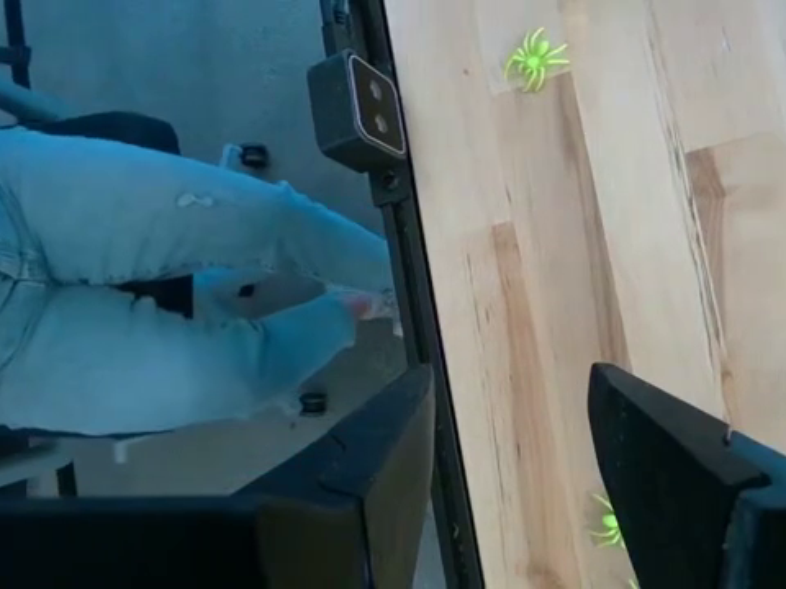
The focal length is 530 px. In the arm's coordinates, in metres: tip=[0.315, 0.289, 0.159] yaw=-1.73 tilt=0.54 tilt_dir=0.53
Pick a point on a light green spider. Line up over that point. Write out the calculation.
Light green spider: pixel (536, 56)
Going straight down, the gripper lands at: (609, 346)
Offset right in the picture ≈ -0.036 m
Offset up in the picture ≈ 0.152 m
Picture right, in the arm's axes = (cos(yaw), sin(yaw)) = (cos(-1.73), sin(-1.73)) = (-0.159, -0.987)
Picture up, in the arm's axes = (-sin(yaw), cos(yaw)) = (0.987, -0.159)
Move = offset right × picture right + offset up × picture up = -0.036 × (-0.159, -0.987) + 0.152 × (0.987, -0.159) = (0.156, 0.011) m
Goal = tip + move = (0.315, 0.289) + (0.156, 0.011) = (0.471, 0.300) m
Length of the move = √(0.156² + 0.011²) = 0.156 m
Lined up before the move (within 0.02 m)? 0.156 ≥ 0.02, so no
